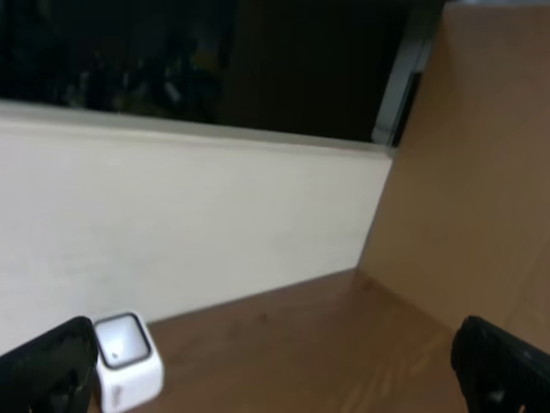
<question>Checking: how far is the point at (146, 232) from my camera right now (millimetres)? Just the number.</question>
<answer>624</answer>
<question>The point at (284, 272) or the point at (124, 369), which one's closer?</question>
<answer>point at (124, 369)</answer>
<question>what is distance of the point at (93, 304) to the camera
(Unit: millimetres) Just the number.</question>
<answer>613</answer>
<question>Which one is deeper in the image, the point at (245, 246) or the point at (156, 177)?</question>
<answer>point at (245, 246)</answer>
<question>Guess how far the point at (126, 360) is from the lens. (Unit: millimetres) Just the number.</question>
<answer>526</answer>
<question>What's the as-the-crow-flies distance from the point at (156, 177) to the point at (245, 246) (millimetres)? Just the number.</question>
<answer>276</answer>
